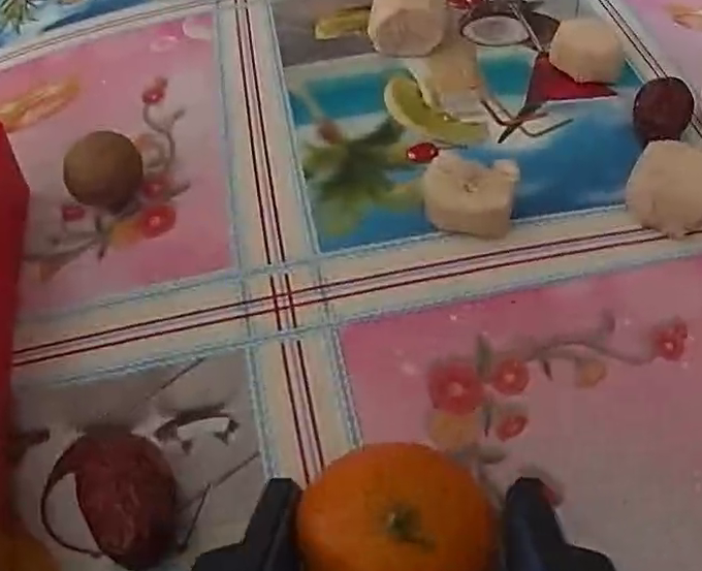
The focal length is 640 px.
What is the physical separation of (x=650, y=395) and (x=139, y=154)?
0.489ft

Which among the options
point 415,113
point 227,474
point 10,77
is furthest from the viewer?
point 10,77

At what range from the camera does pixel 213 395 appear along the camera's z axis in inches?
5.55

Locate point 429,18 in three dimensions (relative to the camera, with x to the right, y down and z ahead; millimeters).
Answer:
(24, -88, 194)

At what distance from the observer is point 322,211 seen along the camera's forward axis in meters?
0.17

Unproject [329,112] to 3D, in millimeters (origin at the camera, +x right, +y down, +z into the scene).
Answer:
(-7, -54, 194)

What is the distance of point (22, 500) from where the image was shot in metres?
0.13

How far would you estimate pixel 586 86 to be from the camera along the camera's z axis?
0.20 metres

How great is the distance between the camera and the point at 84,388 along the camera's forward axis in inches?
5.64

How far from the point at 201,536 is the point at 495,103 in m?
0.15

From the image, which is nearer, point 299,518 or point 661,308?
point 299,518

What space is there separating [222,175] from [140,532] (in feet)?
0.34

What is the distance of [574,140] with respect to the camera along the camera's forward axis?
0.18 m

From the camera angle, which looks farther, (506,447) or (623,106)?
(623,106)

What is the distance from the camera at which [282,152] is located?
185 mm

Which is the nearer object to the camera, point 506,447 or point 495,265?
point 506,447

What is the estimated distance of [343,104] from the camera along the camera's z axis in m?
0.20

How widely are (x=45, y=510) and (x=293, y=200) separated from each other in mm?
102

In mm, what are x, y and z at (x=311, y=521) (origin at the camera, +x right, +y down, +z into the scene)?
(-7, 39, 101)

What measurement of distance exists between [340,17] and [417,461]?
179 millimetres

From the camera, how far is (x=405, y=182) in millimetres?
176

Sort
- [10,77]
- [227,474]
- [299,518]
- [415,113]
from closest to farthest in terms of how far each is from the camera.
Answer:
[299,518]
[227,474]
[415,113]
[10,77]
